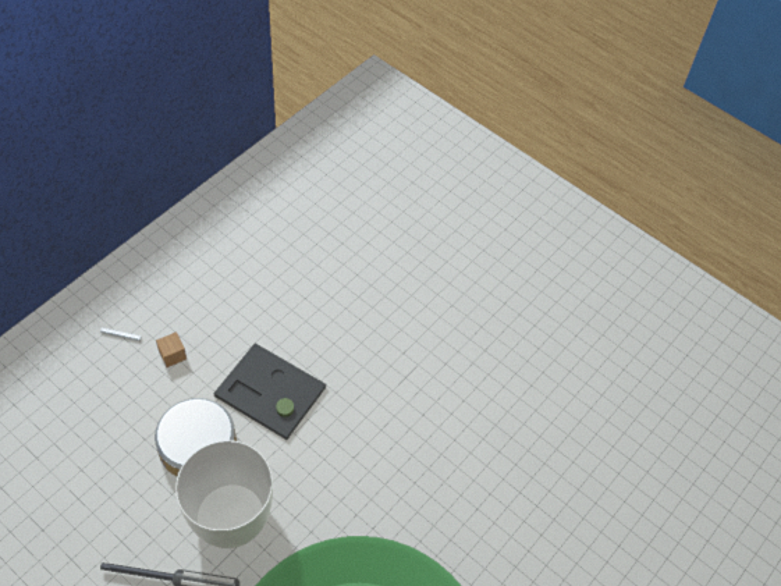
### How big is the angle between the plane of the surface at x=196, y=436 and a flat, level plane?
0 degrees

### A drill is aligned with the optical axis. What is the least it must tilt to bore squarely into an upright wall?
57 degrees

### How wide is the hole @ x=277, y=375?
15 mm

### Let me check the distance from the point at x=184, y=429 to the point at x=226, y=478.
69 mm

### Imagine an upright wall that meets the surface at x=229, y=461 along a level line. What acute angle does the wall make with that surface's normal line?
83 degrees

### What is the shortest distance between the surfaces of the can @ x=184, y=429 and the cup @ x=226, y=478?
9 mm

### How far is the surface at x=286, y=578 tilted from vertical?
61 degrees

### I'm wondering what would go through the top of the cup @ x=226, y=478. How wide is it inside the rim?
92 mm

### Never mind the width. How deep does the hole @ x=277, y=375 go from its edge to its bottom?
3 mm

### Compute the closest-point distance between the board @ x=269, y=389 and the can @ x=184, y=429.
15 mm

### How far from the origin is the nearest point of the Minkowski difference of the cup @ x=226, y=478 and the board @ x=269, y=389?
67 mm

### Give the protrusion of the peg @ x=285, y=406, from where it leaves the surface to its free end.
8 mm

